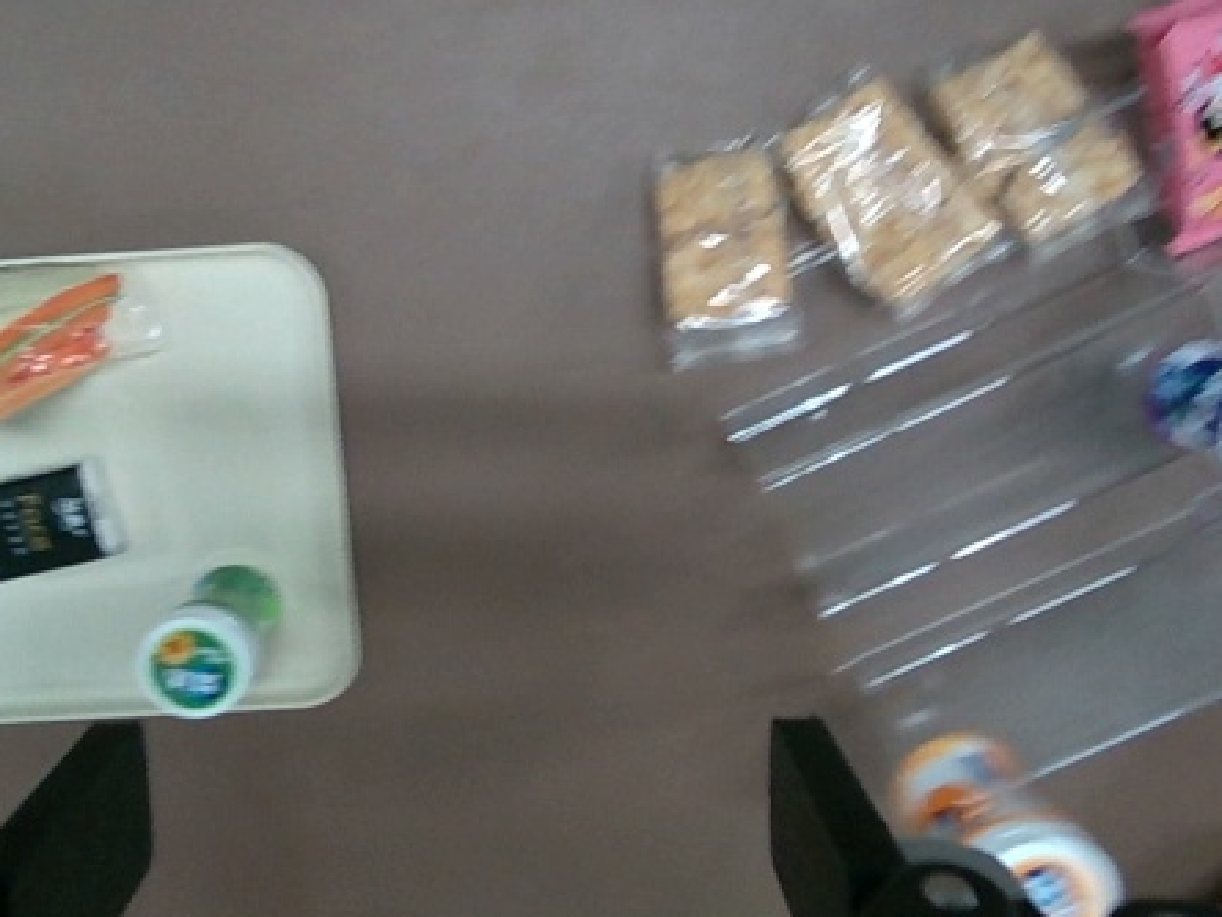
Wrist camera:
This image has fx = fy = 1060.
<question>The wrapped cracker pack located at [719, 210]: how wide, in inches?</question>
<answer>2.5 inches</answer>
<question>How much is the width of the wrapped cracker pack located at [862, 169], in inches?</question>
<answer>2.7 inches</answer>
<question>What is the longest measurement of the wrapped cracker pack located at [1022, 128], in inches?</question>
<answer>4.0 inches</answer>
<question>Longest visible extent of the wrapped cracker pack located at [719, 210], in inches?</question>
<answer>4.4 inches</answer>
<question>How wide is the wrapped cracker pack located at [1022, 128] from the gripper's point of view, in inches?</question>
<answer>2.6 inches</answer>
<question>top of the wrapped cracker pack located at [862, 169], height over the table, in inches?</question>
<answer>2.1 inches</answer>
